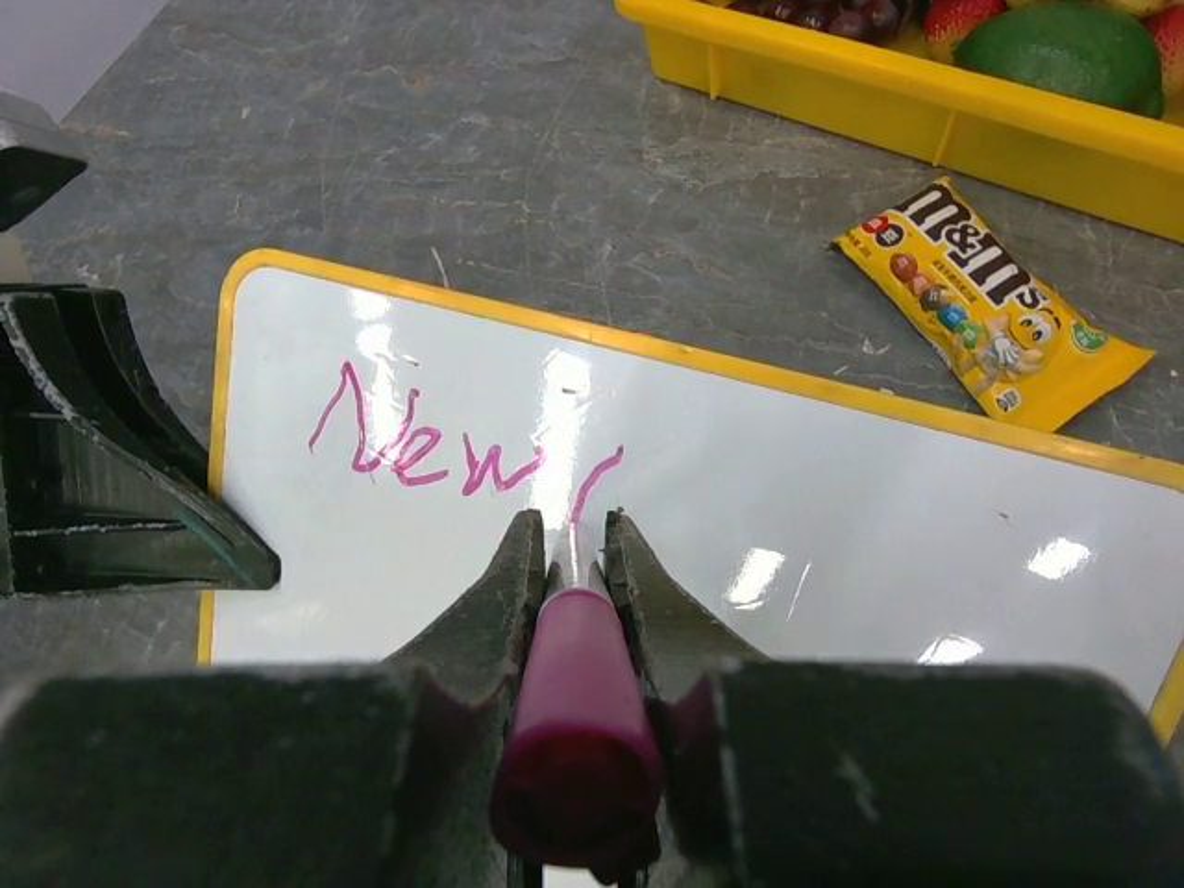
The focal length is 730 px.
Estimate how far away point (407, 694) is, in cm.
3.8
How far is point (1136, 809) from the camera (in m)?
0.036
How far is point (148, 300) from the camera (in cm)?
44.2
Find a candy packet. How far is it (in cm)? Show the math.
Position in the image: (981, 306)
Edge pixels: (875, 217), (1091, 402)
Span in pixels = √((1091 - 875)² + (402 - 217)²) = 284 px
Physical span ≈ 12.4 cm
Depth = focal length × physical span / span in pixels = 730 × 12.4 / 284 = 31.9 cm
